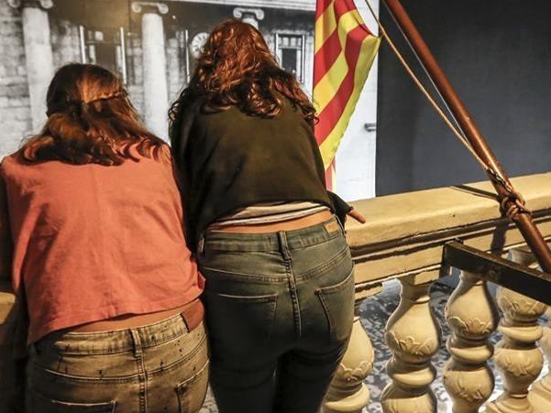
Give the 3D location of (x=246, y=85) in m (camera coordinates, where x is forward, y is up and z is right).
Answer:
(1.24, 0.26, -0.06)

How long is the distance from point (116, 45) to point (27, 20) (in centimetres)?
58

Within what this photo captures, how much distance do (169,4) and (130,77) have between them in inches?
24.8

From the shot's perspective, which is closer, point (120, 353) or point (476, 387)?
point (120, 353)

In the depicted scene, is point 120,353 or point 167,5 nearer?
point 120,353

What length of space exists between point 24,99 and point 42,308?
3.11 meters

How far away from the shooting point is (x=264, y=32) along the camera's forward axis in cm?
491

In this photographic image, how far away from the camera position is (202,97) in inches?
49.7

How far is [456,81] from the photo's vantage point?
5025 millimetres

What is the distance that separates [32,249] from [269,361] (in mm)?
530

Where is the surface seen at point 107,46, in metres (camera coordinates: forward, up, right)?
(3.96, 1.11, -1.15)

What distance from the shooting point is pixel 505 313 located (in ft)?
6.33

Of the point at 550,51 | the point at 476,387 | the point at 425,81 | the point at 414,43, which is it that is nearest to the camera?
the point at 476,387

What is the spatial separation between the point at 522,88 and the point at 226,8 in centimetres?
246

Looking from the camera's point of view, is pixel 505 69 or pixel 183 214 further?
pixel 505 69

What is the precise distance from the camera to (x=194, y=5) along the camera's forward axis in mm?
4350

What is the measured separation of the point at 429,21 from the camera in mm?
5216

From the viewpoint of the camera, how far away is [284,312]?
3.83ft

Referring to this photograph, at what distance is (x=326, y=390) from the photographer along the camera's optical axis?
4.47 feet

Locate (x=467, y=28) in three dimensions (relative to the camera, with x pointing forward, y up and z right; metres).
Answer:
(4.87, 1.55, 1.67)

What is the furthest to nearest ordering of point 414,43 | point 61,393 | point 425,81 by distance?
1. point 425,81
2. point 414,43
3. point 61,393

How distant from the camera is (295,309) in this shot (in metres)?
1.17

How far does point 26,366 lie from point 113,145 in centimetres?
45
